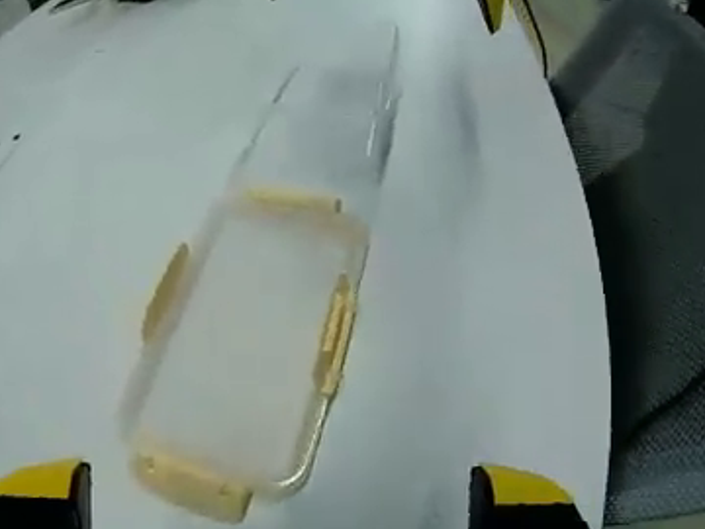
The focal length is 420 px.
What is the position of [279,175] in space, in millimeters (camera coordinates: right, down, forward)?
(-54, -67, 301)

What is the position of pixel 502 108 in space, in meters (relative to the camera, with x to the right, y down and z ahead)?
(0.150, -0.150, 0.367)

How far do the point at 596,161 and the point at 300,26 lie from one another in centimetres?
38.5

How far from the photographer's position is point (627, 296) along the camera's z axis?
0.259 m

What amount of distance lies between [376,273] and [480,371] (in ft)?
0.281

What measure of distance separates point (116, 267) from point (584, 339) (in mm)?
313

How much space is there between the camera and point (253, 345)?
8.77 inches

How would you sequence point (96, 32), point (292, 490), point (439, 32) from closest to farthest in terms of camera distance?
point (292, 490) < point (439, 32) < point (96, 32)

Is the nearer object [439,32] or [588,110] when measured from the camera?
[588,110]

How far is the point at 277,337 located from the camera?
22.6cm

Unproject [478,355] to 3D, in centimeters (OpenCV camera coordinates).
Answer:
(7.3, 5.0, 22.5)

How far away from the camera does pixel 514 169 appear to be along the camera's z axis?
0.315 m

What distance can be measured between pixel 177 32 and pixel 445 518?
2.019ft

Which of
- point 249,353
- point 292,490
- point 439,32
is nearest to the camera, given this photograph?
point 292,490

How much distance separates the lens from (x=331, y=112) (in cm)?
34.9

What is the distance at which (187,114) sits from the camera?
1.153 feet

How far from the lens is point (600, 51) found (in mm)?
338

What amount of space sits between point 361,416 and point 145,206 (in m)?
0.216

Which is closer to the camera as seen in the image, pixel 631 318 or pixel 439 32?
pixel 631 318

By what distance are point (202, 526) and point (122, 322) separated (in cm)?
13.4

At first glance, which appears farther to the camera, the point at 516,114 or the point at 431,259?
the point at 516,114

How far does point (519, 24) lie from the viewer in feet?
1.687

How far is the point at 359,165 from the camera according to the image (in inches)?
12.14
